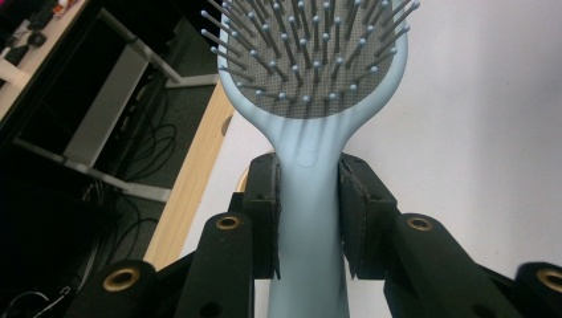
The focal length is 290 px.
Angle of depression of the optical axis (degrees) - 52 deg
